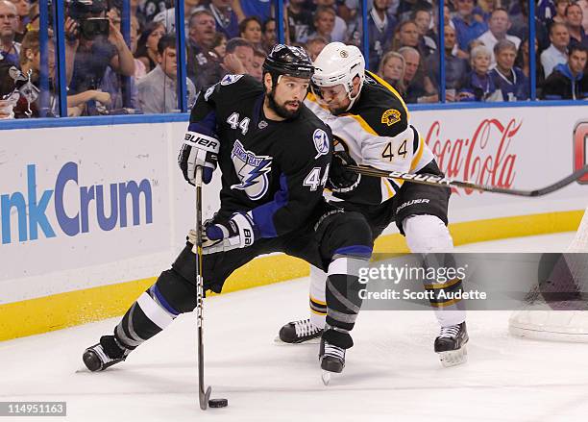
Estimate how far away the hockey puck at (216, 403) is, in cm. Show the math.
Edge pixels: (208, 403), (227, 403)
Physical size ≈ 5.9 cm
Size in pixels = 227 - 208 = 19 px
Focal length ≈ 1920 px
Depth = focal length * physical size / size in pixels = 1920 * 5.9 / 19 = 596.2 cm
